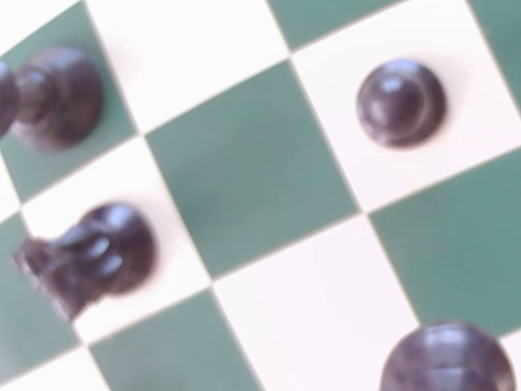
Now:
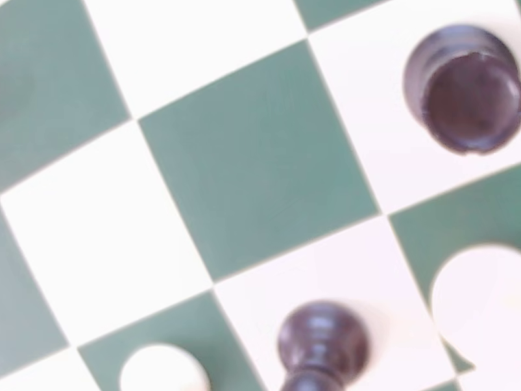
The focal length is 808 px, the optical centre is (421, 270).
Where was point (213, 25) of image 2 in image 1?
[359, 360]
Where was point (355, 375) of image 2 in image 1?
out of view
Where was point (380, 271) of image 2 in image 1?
out of view
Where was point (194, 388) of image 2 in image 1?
out of view
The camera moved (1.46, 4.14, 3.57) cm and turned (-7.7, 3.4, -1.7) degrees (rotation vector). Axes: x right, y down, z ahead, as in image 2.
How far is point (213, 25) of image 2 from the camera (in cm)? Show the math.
In image 1: (359, 360)
Lens distortion: too large to triangulate
Estimated depth ≈ 13.9 cm
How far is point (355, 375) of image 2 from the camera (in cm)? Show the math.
In image 1: out of view, so can't triangulate
Estimated depth ≈ 15.7 cm
